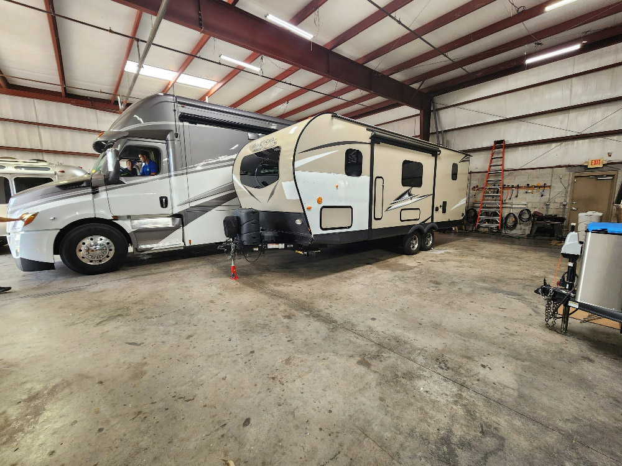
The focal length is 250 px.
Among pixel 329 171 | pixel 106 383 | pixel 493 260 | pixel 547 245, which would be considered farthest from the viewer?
pixel 547 245

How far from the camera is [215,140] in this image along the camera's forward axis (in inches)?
215

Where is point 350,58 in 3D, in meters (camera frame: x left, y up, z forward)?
(-1.37, 6.07, 8.79)

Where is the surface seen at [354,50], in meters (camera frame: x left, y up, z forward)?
(-1.40, 5.92, 8.20)

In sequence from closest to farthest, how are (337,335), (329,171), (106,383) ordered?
(106,383) → (337,335) → (329,171)

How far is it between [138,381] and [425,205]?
6.09 m

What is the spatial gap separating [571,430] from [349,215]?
3.41m

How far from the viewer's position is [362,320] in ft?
9.57

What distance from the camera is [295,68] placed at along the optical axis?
8797 mm

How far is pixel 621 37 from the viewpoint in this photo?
7.28m

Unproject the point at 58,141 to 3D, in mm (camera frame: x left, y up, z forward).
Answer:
(11205, 4038, 11242)

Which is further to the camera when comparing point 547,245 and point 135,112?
point 547,245

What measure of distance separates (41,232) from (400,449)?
5761 millimetres

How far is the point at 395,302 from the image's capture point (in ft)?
11.1

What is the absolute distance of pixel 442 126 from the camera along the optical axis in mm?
11305

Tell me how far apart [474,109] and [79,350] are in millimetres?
13335

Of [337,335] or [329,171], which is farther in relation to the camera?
[329,171]

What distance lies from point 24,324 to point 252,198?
3416 mm

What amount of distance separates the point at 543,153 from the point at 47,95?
19821mm

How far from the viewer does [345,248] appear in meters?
6.92

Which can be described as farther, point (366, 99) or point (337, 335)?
point (366, 99)

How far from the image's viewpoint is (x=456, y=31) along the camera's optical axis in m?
7.29

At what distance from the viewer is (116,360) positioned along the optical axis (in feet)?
7.25
